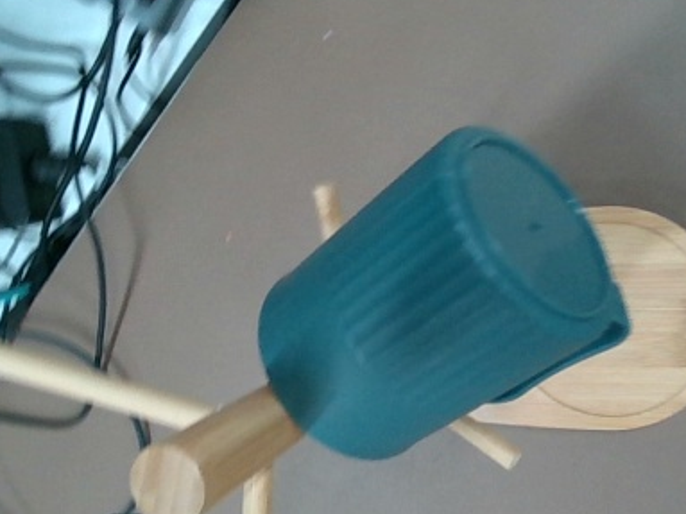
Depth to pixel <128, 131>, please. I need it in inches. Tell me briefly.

Pixel <128, 131> sits 21.1 inches from the camera.

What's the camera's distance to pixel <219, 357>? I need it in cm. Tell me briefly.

Pixel <219, 357> lies at roughly 51.9 centimeters from the camera.

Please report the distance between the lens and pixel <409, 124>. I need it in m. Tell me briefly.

Seen from the camera, pixel <409, 124> lies at a depth of 0.456 meters.

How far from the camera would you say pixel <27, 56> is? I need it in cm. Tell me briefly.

Pixel <27, 56> is at a depth of 56.6 centimeters.

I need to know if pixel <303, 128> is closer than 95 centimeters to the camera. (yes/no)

Yes

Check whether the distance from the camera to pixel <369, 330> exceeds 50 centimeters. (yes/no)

No

